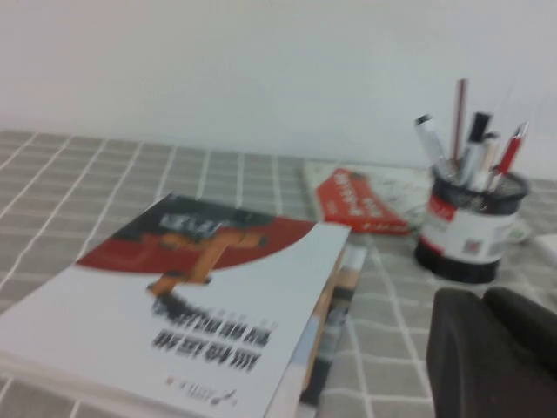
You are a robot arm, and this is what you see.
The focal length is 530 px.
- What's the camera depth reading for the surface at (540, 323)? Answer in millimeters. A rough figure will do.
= 92
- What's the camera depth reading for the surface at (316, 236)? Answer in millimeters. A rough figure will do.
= 526
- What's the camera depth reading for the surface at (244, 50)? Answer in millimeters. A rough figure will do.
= 707
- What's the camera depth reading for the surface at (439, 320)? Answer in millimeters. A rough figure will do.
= 109
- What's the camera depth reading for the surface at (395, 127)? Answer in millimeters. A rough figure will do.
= 766
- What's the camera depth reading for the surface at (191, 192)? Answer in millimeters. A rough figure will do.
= 626
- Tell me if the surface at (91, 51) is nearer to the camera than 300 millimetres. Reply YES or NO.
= NO.
